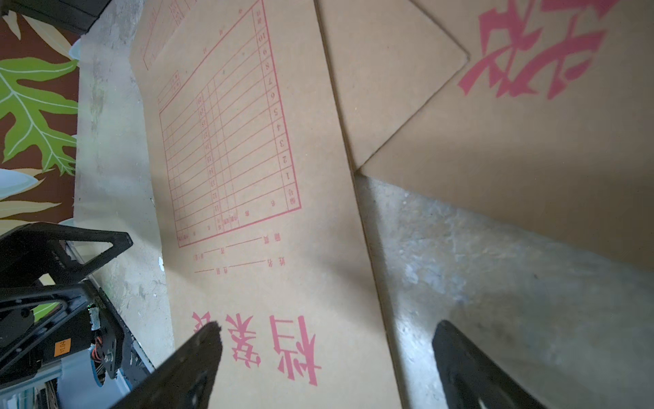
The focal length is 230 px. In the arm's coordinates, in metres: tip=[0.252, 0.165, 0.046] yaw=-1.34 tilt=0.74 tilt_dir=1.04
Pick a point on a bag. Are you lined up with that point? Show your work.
Bag: at (283, 220)
Going straight down, the gripper lands at: (362, 306)
Error right in the picture ≈ -0.056 m
Error up in the picture ≈ 0.042 m
Picture right, in the arm's axes = (cos(yaw), sin(yaw)) = (cos(-1.34), sin(-1.34)) = (0.229, -0.973)
Picture up, in the arm's axes = (-sin(yaw), cos(yaw)) = (0.973, 0.229)
Move = error right · picture right + error up · picture up = -0.056 · (0.229, -0.973) + 0.042 · (0.973, 0.229) = (0.028, 0.064) m
Goal = tip + move = (0.252, 0.165) + (0.028, 0.064) = (0.280, 0.229) m
Length of the move = √(0.028² + 0.064²) = 0.070 m
Lined up (within 0.02 m)? 0.070 ≥ 0.02, so no
